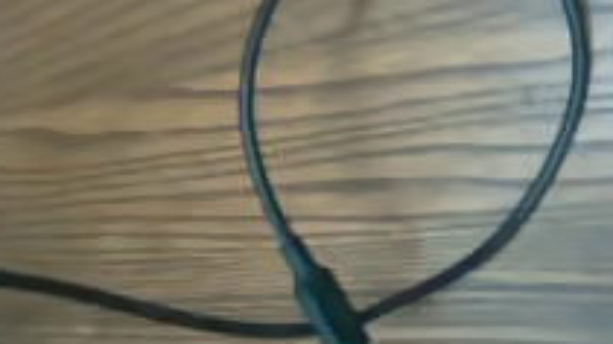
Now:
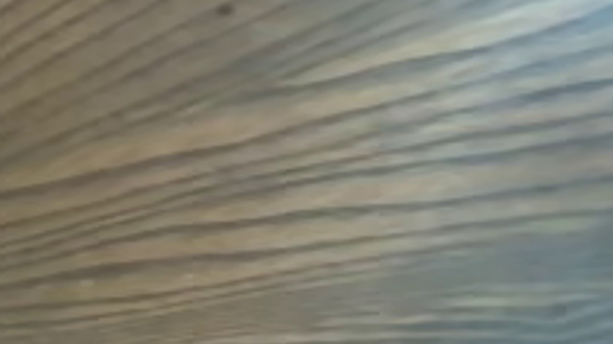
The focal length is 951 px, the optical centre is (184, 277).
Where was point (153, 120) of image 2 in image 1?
[444, 28]
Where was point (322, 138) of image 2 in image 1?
out of view
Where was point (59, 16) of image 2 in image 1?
out of view
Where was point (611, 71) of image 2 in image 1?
out of view
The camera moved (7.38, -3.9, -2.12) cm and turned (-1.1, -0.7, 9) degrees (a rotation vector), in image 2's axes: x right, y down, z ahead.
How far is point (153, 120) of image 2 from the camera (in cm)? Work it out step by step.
Match in image 1: (444, 28)
Lens distortion: small
Without the rotation = (444, 28) rotated by (1.1, 0.7, -9) degrees = (414, -31)
Parallax in x = 414 - 153 = 261 px
Pixels from centre = 414 - 184 = 230 px
Depth = (focal length * move right - pixels from centre * move ahead) / parallax = (951 * 7.38 - 230 * (-2.12)) / 261 = (7018.38 - (-487.6)) / 261 = 7505.98 / 261 = 28.8 cm
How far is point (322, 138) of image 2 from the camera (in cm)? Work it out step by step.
Match in image 1: out of view, so can't triangulate
Depth by eye ~ 25.7 cm
